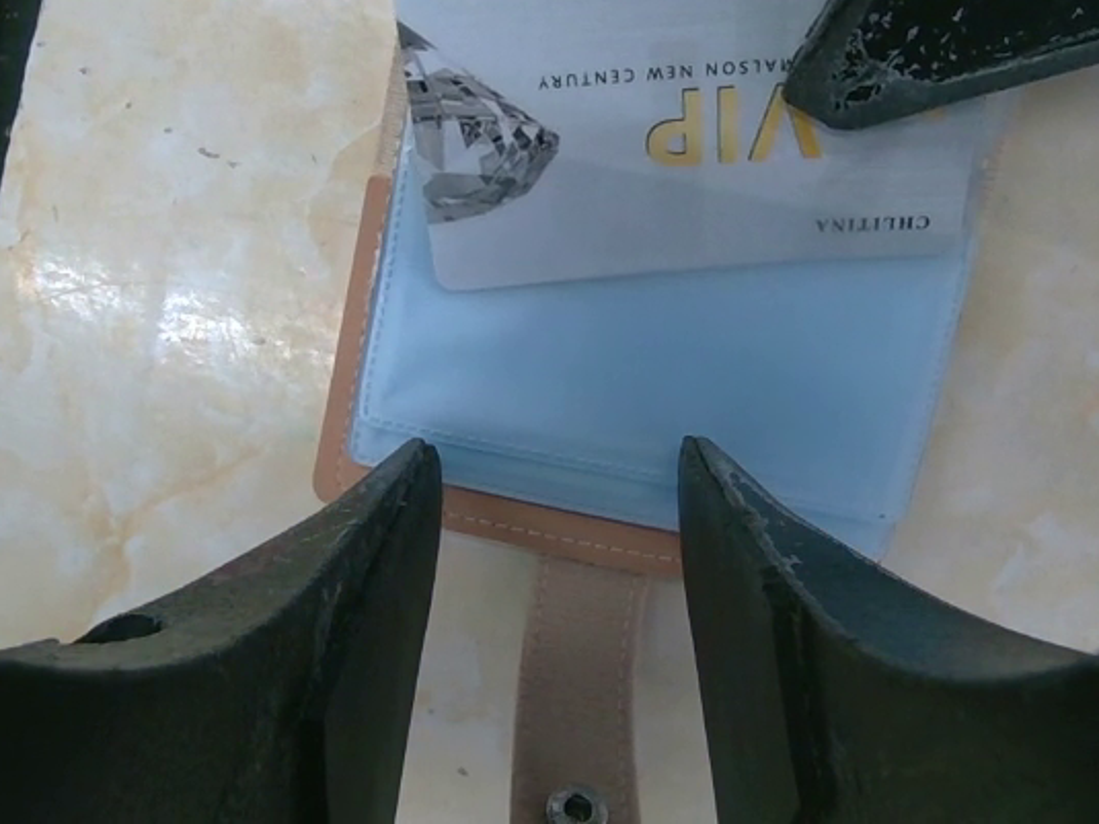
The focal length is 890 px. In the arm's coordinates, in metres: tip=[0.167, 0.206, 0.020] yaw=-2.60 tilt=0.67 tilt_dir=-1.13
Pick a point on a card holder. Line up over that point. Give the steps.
Card holder: pixel (553, 381)
Going straight down, the gripper lands at: (558, 459)
Offset right in the image: about 0.000 m
Offset up in the image: about 0.013 m
Image right, in the arm's axes = (cos(yaw), sin(yaw)) = (cos(-2.60), sin(-2.60)) = (-0.857, -0.516)
Image up, in the arm's axes = (-sin(yaw), cos(yaw)) = (0.516, -0.857)
Move = offset right * image right + offset up * image up = 0.000 * (-0.857, -0.516) + 0.013 * (0.516, -0.857) = (0.007, -0.011) m
Target = tip + move = (0.167, 0.206) + (0.007, -0.011) = (0.174, 0.195) m
Length of the move = sqrt(0.007^2 + (-0.011)^2) = 0.013 m
Lined up before the move (within 0.02 m)? 0.013 < 0.02, so yes
